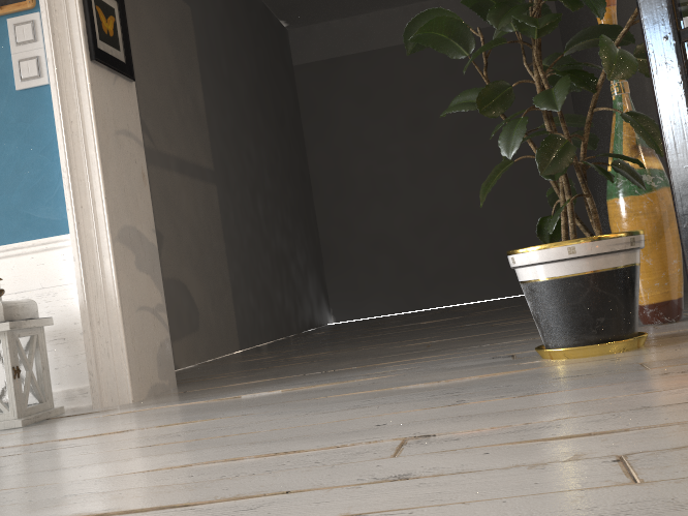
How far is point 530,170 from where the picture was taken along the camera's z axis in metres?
8.77

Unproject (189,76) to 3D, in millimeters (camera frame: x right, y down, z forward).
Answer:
(-971, -1143, 5701)

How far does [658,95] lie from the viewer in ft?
6.23

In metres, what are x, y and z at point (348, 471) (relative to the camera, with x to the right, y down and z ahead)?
(0.01, 0.30, 1.29)

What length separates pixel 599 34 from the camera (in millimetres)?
2405

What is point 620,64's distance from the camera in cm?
210

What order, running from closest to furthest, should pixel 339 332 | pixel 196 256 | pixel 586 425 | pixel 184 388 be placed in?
pixel 586 425 → pixel 184 388 → pixel 196 256 → pixel 339 332

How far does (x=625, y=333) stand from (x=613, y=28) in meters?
0.79

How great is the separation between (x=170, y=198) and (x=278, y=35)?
409cm

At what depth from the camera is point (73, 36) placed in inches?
122

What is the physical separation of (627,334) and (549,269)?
0.26m

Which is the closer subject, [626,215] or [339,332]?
[626,215]

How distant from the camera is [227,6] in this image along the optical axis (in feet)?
22.7

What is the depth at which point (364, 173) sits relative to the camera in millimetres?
9045

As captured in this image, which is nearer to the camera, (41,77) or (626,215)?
(626,215)

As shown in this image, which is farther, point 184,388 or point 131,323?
point 184,388

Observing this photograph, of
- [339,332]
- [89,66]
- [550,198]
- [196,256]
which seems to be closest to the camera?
[550,198]

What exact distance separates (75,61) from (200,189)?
8.13 ft

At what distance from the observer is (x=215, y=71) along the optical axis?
248 inches

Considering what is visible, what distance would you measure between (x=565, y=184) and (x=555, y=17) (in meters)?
0.46

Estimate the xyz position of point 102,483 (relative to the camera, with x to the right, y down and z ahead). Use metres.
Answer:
(-0.40, 0.37, 1.51)

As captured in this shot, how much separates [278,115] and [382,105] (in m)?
1.35

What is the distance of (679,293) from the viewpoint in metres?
2.91
